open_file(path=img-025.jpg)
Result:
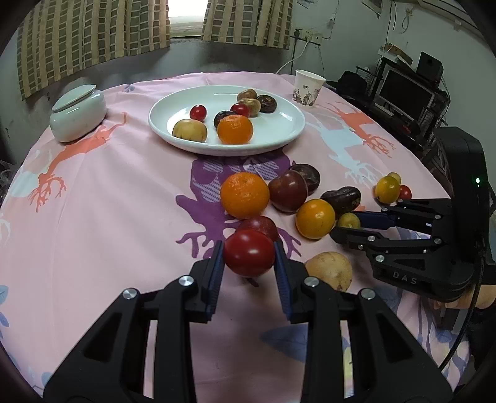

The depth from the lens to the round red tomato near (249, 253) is 10.2 centimeters.
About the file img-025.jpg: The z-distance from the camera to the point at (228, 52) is 81.9 centimeters.
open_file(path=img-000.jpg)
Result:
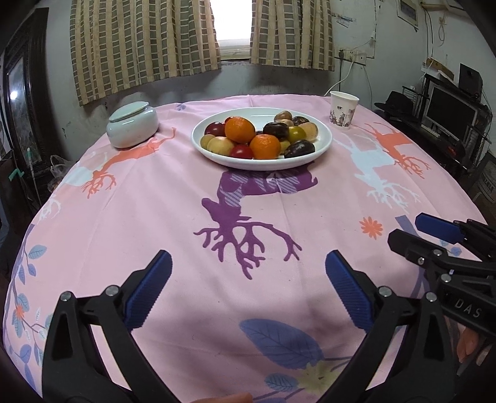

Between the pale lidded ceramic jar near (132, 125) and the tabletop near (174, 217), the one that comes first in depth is the tabletop.
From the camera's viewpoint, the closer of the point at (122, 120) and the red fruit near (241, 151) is the red fruit near (241, 151).
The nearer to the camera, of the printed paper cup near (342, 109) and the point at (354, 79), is the printed paper cup near (342, 109).
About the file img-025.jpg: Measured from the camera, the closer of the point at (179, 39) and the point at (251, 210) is the point at (251, 210).
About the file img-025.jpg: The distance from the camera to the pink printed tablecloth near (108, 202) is 17.0 centimeters.
